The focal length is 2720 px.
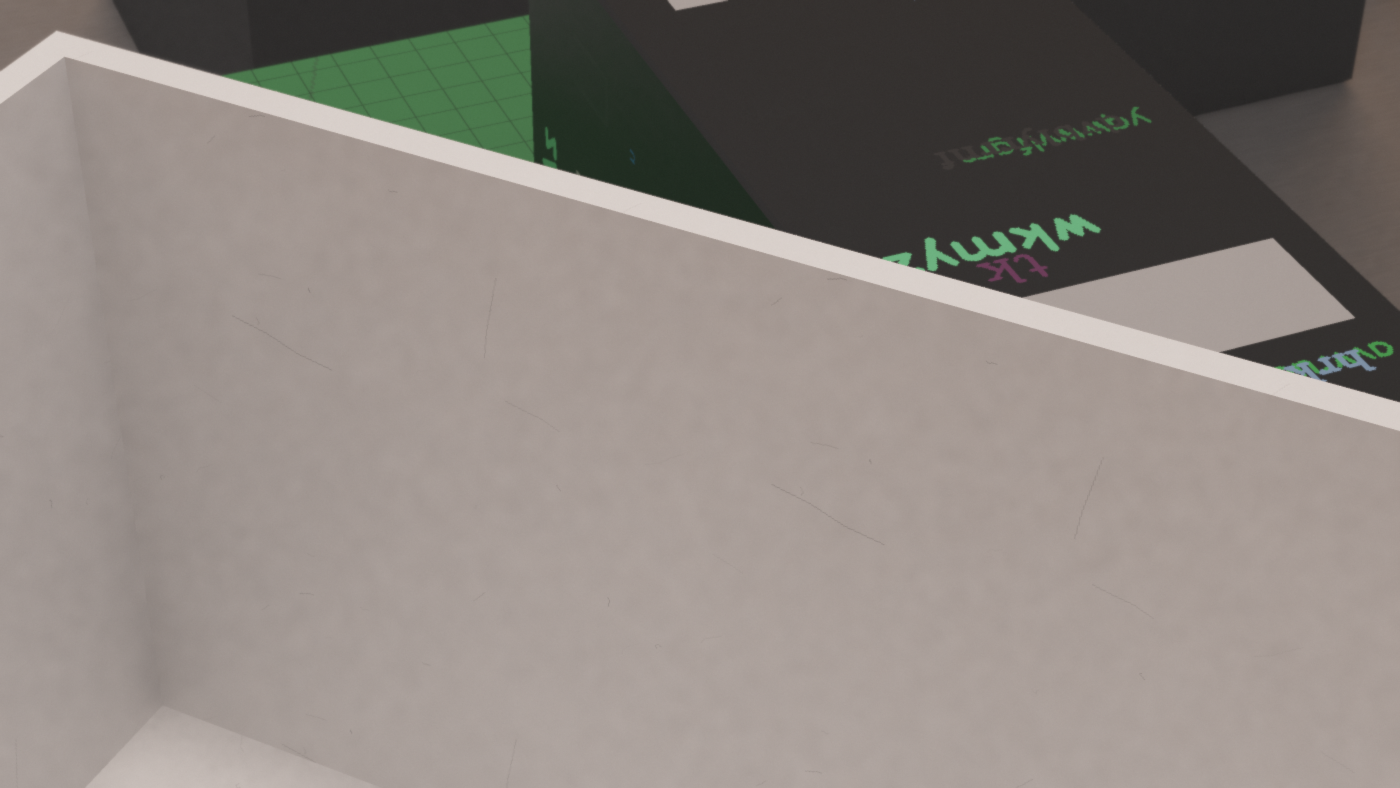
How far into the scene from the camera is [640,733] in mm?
379

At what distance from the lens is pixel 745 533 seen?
349 mm

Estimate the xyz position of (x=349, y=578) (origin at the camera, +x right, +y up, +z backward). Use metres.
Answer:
(-0.050, -0.026, -0.390)

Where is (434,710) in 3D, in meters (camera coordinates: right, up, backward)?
(-0.039, -0.046, -0.397)

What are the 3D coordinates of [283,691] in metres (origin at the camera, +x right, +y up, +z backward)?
(-0.063, -0.045, -0.411)

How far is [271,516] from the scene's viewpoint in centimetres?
39.0

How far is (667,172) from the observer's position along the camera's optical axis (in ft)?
1.50

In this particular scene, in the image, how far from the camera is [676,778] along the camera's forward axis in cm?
38.1

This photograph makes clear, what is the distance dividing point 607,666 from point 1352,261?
146.5 centimetres

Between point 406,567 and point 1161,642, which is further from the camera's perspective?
point 406,567

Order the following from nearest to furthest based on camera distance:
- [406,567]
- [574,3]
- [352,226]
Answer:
[352,226]
[406,567]
[574,3]

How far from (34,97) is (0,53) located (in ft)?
5.51

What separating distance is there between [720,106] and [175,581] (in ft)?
0.38

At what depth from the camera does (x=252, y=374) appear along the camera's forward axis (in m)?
0.38

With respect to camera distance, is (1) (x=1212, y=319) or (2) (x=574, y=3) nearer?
(1) (x=1212, y=319)

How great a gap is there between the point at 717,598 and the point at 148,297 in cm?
9.0

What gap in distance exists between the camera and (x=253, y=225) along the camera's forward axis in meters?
0.36

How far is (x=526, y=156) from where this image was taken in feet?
1.85

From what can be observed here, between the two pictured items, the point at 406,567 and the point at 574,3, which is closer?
the point at 406,567

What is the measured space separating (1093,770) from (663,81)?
15.6 centimetres

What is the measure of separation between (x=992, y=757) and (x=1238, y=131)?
1.60 m

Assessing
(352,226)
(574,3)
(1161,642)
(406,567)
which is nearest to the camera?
(1161,642)

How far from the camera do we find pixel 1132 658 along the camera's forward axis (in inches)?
13.02
